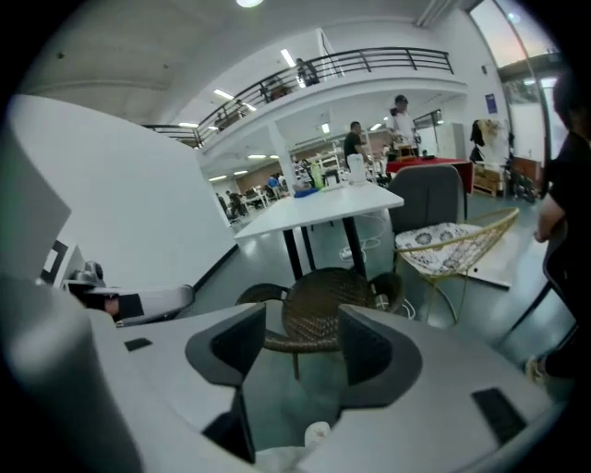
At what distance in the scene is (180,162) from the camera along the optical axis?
1532 mm

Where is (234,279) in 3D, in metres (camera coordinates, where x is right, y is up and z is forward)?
(-0.823, -0.537, 1.626)

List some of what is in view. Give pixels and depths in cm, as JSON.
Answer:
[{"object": "table", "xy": [323, 210], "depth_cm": 54.4}, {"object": "chair", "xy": [323, 305], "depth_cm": 56.9}]

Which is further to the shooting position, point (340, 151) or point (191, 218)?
point (340, 151)

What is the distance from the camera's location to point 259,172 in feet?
18.886

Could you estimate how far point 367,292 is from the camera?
537 mm

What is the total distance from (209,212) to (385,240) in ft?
8.258

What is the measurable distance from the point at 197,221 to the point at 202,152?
118.14 inches

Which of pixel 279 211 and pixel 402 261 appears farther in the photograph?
pixel 402 261

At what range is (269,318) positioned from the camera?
98.3 cm

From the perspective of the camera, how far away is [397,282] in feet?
1.200

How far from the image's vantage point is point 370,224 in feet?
5.920

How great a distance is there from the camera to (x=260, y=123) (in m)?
2.730

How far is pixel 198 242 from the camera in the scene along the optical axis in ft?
5.672

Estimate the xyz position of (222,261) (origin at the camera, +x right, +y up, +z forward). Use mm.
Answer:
(-1262, -408, 2090)

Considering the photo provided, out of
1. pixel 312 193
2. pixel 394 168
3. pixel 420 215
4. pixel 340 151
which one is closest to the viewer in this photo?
pixel 420 215

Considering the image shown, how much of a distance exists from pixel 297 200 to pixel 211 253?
1.758 meters

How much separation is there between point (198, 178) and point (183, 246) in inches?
44.04
